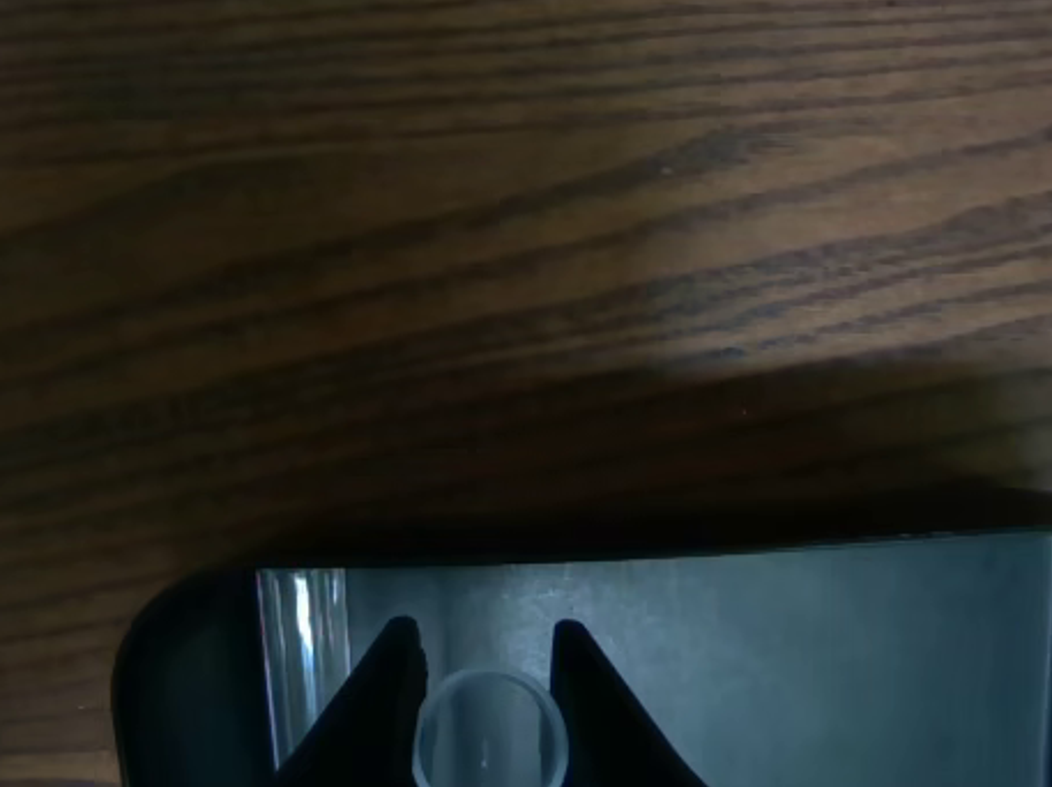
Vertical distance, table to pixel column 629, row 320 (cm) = 0.0
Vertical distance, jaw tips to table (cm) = 5.8
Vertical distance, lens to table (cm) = 15.0
